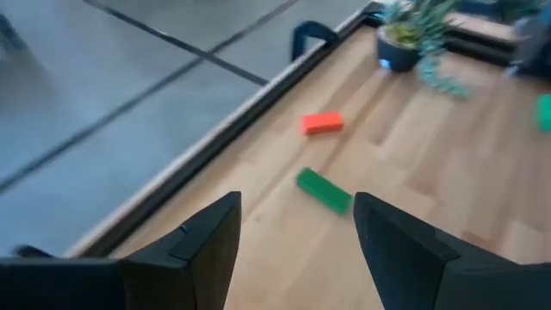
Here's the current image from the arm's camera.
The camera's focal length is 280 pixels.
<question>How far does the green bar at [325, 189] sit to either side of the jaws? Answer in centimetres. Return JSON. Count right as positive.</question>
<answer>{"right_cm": 5.0}</answer>
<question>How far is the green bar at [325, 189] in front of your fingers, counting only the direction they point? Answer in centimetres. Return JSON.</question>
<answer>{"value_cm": 22.8}</answer>
